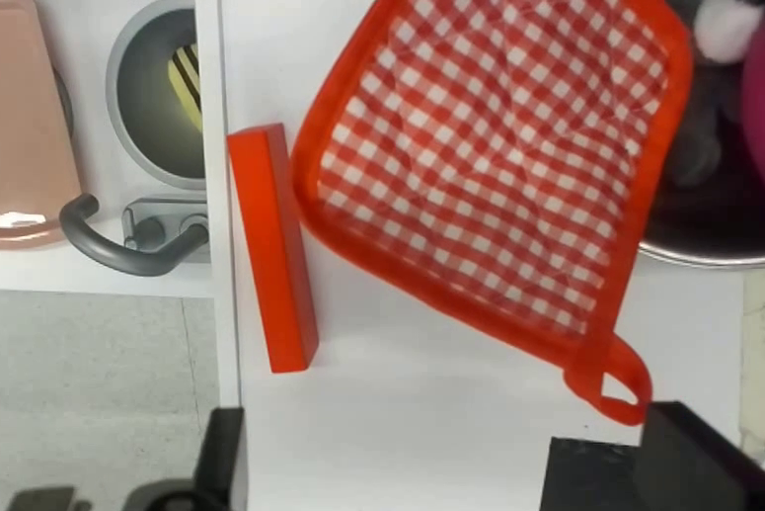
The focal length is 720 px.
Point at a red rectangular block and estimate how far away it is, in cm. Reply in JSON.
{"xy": [275, 251], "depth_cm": 26.3}
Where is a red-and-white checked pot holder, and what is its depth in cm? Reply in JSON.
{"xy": [494, 157], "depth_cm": 20.7}
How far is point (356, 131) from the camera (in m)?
0.19
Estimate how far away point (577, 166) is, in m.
0.20
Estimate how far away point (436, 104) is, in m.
0.20
